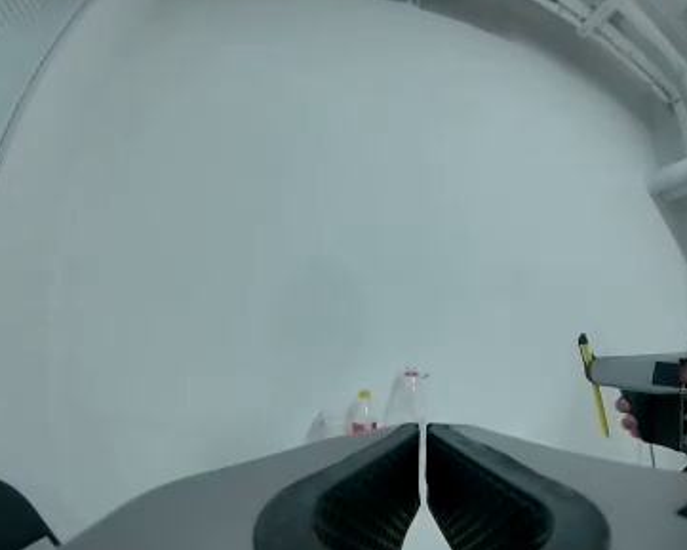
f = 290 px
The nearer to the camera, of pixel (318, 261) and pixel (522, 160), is pixel (318, 261).
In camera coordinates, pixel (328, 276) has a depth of 820 mm.
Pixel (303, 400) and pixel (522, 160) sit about 1190 mm from each other.
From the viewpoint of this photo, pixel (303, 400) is 760 mm away.
